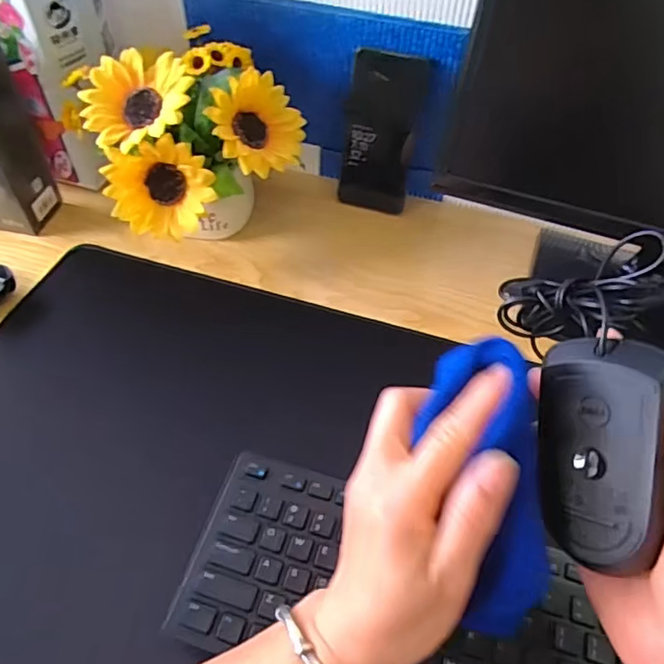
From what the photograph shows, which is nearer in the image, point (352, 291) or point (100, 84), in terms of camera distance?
point (100, 84)

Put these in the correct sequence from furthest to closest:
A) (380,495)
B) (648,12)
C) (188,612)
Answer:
(648,12)
(188,612)
(380,495)

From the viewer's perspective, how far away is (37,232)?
22.74 inches

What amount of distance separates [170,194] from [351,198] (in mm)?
209

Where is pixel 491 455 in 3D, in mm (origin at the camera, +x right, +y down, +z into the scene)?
(69, 54, 241)

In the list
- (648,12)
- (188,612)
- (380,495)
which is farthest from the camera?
(648,12)

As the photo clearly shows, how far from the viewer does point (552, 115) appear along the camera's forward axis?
790 millimetres

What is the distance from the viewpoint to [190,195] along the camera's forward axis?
1.627 feet

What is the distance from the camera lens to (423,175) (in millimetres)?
607

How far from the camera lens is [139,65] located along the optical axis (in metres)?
0.480

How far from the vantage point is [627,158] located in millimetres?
782

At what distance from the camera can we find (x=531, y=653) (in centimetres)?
33.5

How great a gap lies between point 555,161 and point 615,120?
0.091 metres

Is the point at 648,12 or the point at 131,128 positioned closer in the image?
the point at 131,128

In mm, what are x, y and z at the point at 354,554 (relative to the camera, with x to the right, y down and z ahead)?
(11, 106, 264)

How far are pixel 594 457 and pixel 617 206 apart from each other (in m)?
0.669

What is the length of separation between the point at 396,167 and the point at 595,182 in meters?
0.379

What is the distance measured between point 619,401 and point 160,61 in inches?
17.38

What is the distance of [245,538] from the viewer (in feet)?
1.214

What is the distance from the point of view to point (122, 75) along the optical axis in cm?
47.9

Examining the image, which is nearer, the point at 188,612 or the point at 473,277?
the point at 188,612

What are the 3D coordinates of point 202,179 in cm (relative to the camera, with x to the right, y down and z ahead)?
(-11.1, -13.1, 47.5)

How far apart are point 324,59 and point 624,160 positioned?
475mm
